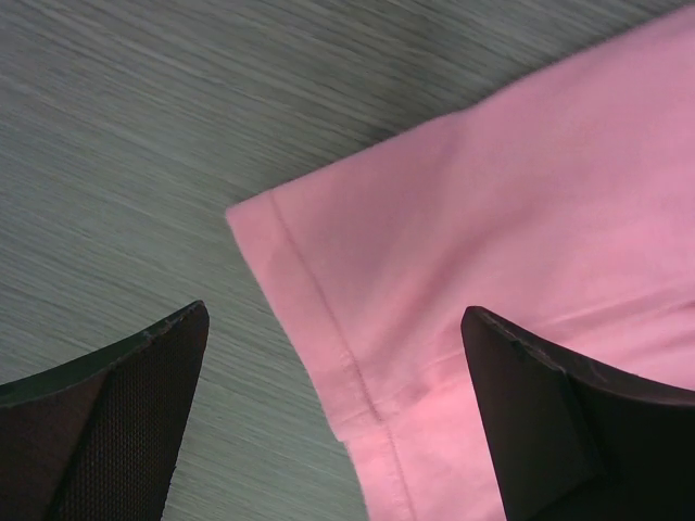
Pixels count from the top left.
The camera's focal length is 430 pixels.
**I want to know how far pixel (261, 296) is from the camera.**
About 201 millimetres

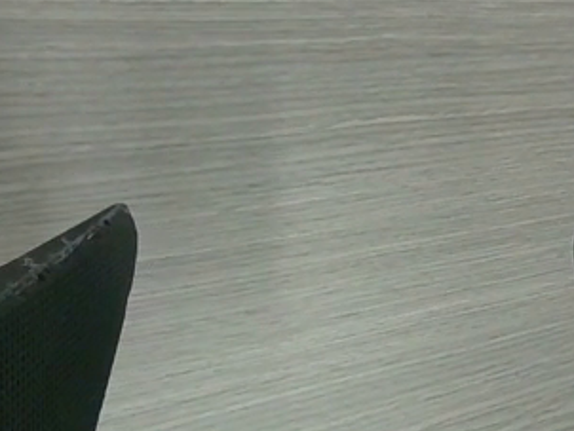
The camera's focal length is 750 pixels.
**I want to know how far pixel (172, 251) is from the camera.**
About 281 millimetres

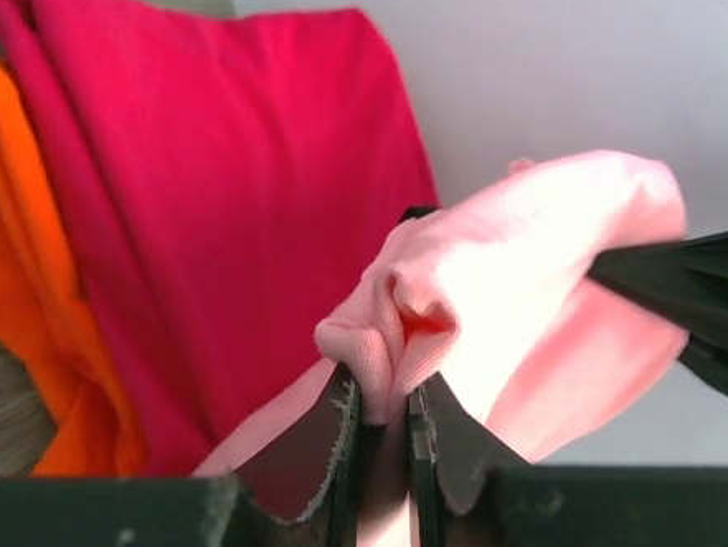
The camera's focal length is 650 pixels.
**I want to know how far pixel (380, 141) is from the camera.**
About 336 millimetres

